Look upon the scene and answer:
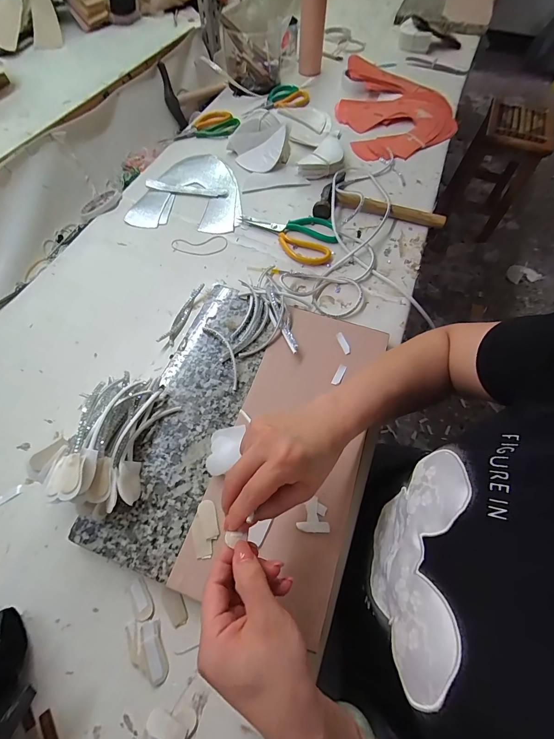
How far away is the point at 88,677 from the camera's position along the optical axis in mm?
317

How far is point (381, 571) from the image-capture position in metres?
0.307

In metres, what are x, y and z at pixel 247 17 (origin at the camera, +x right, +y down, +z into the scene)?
(-0.091, -1.066, 0.946)

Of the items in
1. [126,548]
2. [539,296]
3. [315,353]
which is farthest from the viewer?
[539,296]

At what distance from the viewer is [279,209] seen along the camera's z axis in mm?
633

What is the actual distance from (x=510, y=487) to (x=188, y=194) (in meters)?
0.697

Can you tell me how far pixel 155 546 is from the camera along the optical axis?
1.136ft

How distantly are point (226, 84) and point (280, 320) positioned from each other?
76.3 centimetres

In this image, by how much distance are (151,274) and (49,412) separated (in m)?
0.267

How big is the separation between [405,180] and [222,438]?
26.15 inches

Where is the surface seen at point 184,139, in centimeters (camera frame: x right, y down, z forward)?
(-21.5, -53.2, 73.1)

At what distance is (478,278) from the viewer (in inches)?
60.87

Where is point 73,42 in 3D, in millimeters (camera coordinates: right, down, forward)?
(-497, -796, 761)

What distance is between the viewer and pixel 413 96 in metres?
0.829

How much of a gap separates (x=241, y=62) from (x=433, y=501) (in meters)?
1.078

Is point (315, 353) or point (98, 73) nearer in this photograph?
point (315, 353)

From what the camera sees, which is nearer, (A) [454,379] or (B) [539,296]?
(A) [454,379]

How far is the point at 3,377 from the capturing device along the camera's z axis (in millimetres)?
461

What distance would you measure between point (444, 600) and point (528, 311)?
1.688 m

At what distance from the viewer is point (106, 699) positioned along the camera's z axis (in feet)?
1.022

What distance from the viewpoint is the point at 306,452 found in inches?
10.09

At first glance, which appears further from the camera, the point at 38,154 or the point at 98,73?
the point at 98,73

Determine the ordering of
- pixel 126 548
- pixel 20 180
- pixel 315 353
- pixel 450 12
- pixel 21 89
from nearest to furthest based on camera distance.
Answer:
pixel 126 548 → pixel 315 353 → pixel 20 180 → pixel 21 89 → pixel 450 12
